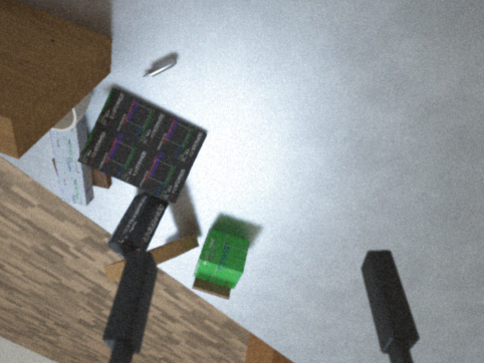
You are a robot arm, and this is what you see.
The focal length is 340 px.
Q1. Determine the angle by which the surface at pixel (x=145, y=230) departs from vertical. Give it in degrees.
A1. around 0 deg

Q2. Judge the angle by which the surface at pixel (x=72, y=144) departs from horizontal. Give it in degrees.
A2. around 9 deg

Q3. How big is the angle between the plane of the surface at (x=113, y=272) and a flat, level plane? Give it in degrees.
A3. around 39 deg

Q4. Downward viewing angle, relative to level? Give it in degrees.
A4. around 47 deg

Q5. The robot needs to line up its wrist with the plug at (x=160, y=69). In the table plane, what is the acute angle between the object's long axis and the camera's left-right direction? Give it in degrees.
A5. around 29 deg

